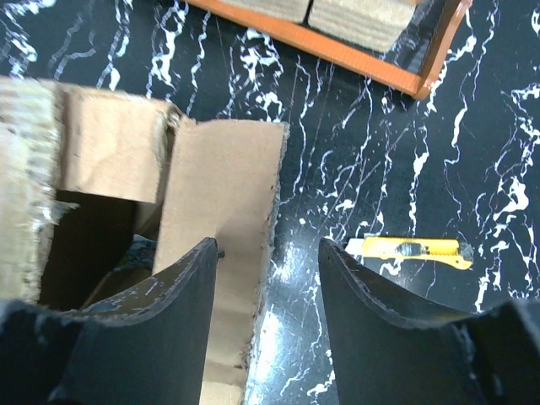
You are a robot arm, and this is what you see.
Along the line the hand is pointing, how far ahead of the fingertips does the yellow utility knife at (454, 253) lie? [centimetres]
12.1 centimeters.
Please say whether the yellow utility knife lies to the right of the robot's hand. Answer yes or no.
Yes.
